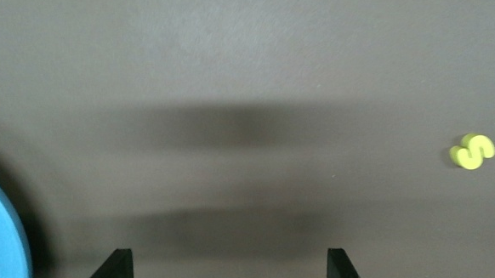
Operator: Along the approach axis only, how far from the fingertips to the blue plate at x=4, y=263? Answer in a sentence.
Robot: Looking down the gripper's axis, the fingertips are behind the blue plate at x=4, y=263 by 4.6 cm.
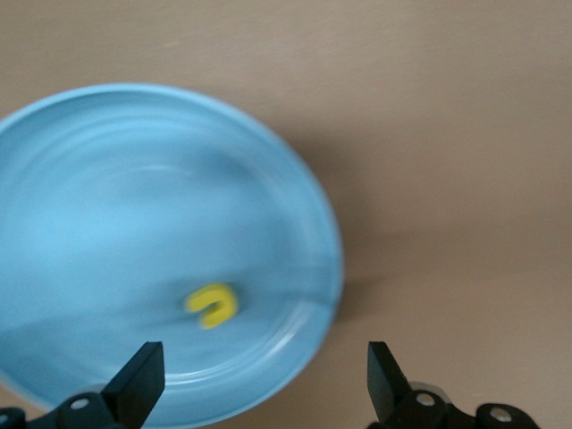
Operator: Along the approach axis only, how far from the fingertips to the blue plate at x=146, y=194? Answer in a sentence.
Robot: Looking down the gripper's axis, the fingertips are behind the blue plate at x=146, y=194 by 2.7 cm.
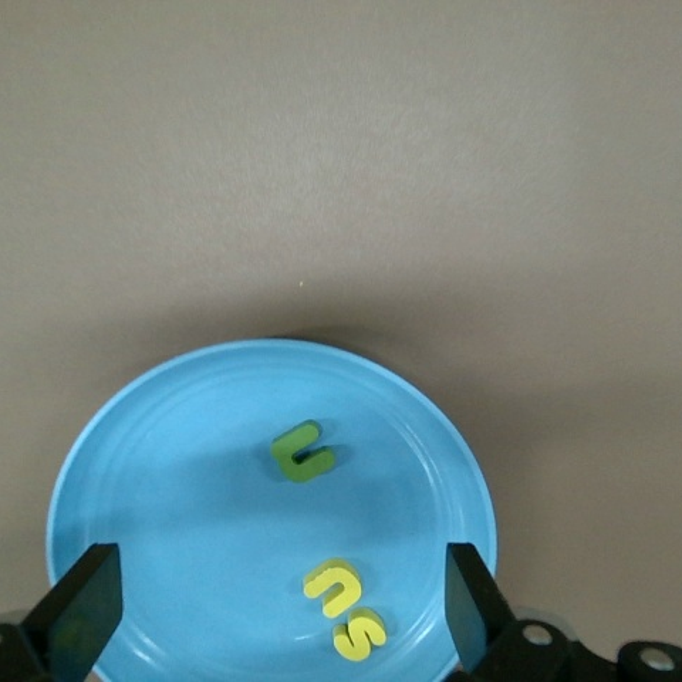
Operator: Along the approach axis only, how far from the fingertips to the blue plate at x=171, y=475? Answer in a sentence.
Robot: Looking down the gripper's axis, the fingertips are behind the blue plate at x=171, y=475 by 9.0 cm.
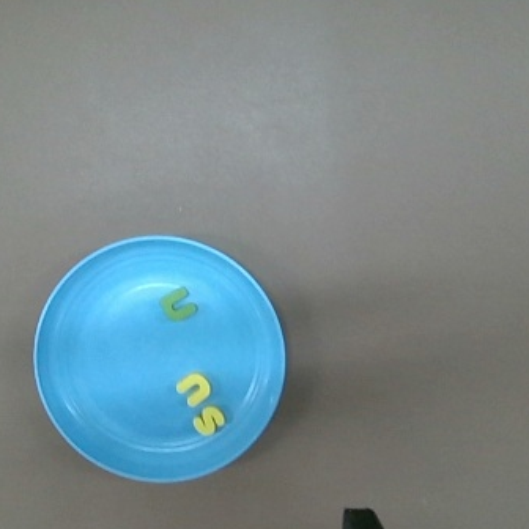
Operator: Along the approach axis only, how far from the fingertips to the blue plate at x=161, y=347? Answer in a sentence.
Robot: Looking down the gripper's axis, the fingertips are behind the blue plate at x=161, y=347 by 33.1 cm.
